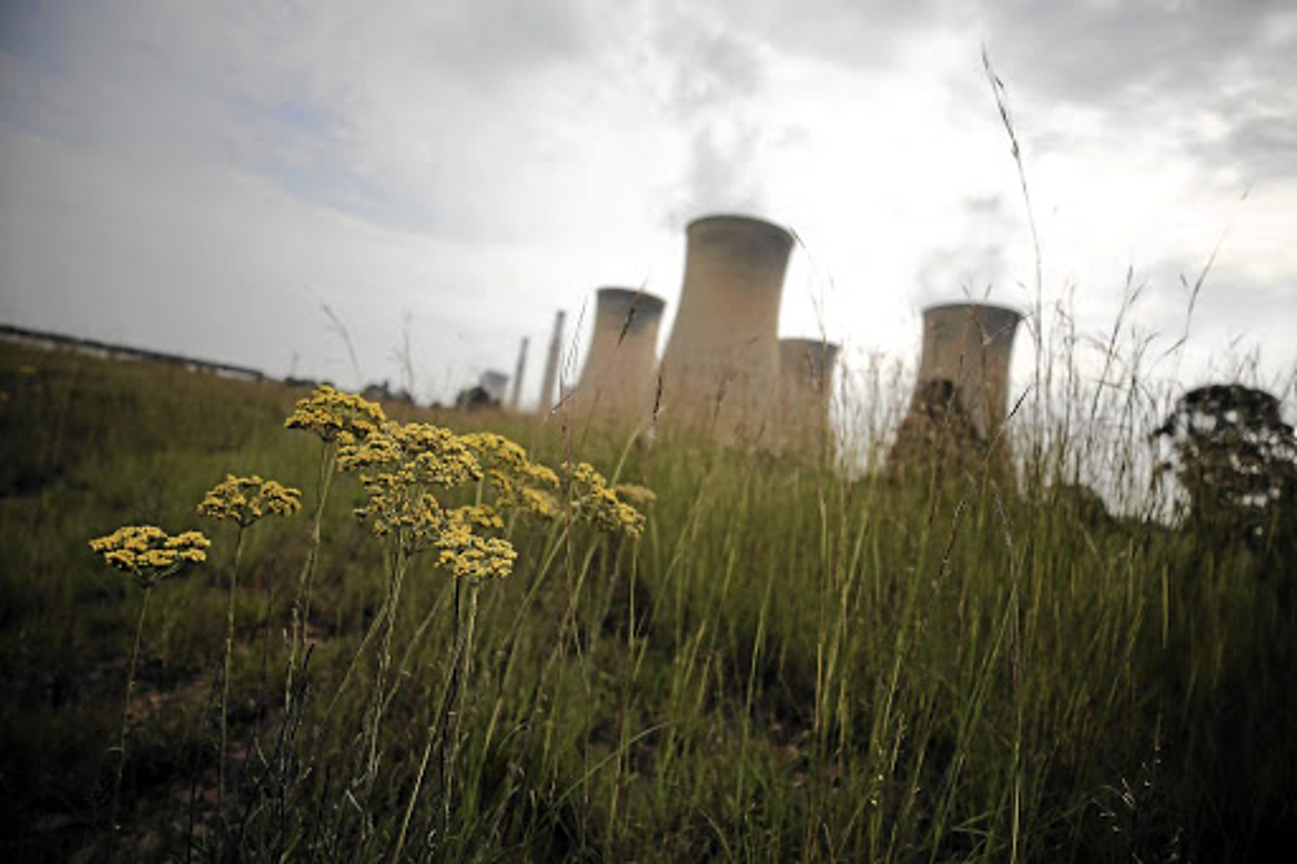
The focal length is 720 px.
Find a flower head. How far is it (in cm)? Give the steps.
Pixel: (150, 551)
Endpoints: (92, 548), (206, 553)
Apparent size = sqrt((206 - 92)^2 + (553 - 548)^2) = 114 px
True size: about 6.0 cm
Depth = focal length * true size / apparent size = 720 * 6.0 / 114 = 37.9 cm
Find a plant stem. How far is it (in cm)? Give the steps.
Pixel: (226, 680)
Endpoints: (219, 817), (239, 525)
Apparent size = sqrt((239 - 219)^2 + (817 - 525)^2) = 293 px
True size: about 16.8 cm
Depth = focal length * true size / apparent size = 720 * 16.8 / 293 = 41.3 cm
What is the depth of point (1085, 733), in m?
0.594
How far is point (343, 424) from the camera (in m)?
0.451
